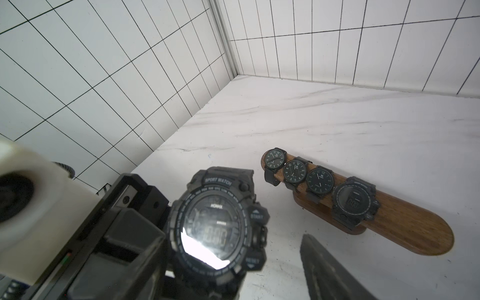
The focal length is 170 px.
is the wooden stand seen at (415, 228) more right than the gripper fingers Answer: yes
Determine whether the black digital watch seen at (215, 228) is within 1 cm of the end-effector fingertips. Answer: no
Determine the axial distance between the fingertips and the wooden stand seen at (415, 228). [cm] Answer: 8
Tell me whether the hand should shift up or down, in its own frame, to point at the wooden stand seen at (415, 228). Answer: down
